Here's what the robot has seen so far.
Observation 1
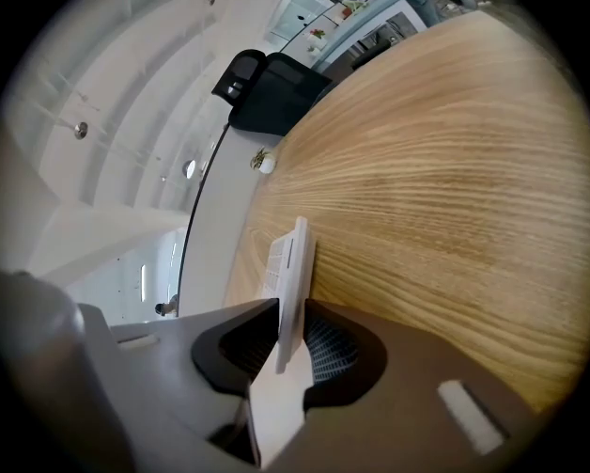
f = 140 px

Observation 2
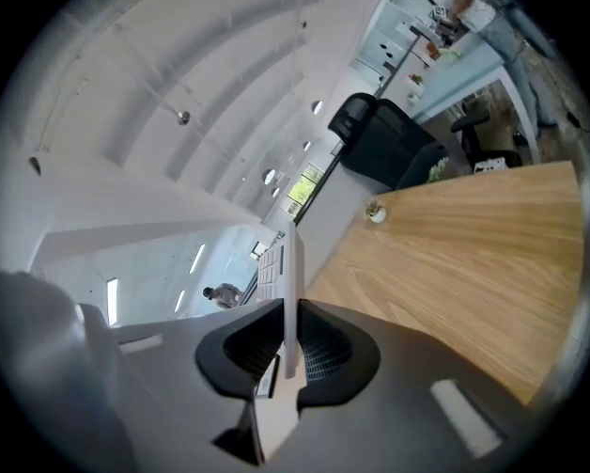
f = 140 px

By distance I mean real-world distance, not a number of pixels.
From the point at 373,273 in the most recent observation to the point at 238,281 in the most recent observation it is 237 inches.
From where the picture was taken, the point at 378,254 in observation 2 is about 17 inches away.
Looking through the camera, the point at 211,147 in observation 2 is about 120 inches away.
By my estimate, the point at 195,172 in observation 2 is 122 inches from the camera.
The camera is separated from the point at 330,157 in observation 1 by 7 inches.
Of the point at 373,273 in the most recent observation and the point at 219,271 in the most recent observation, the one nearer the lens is the point at 373,273 in the most recent observation.
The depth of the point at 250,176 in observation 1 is 26 inches.
